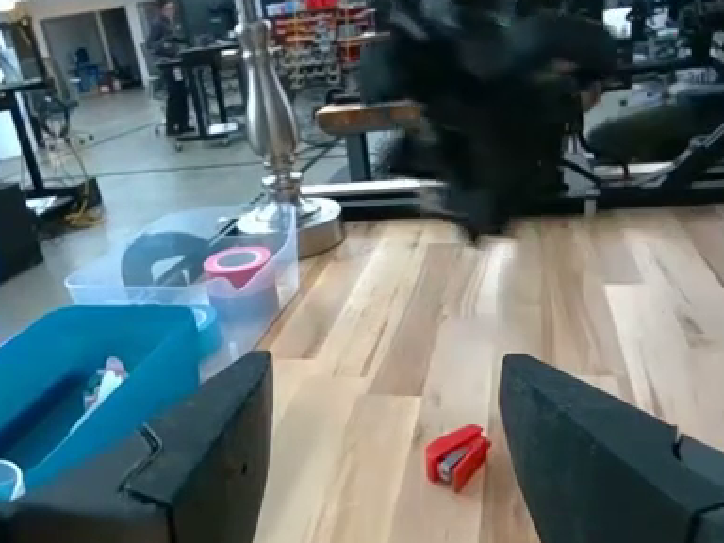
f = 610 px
more distant of the spot at <632, 402> / the spot at <117, 144>:
The spot at <117, 144>.
closer to viewer the spot at <274, 466> vs the spot at <249, 189>:
The spot at <274, 466>.
deeper of the spot at <596, 481> and the spot at <212, 4>:
The spot at <212, 4>.
spatial distance the spot at <596, 481> to the spot at <274, 466>:
32.6 cm.
line length the spot at <249, 189> to the spot at <212, 4>:
184.1 cm.
3D distance between the spot at <357, 504> and the spot at <632, 402>:
19.0 cm.
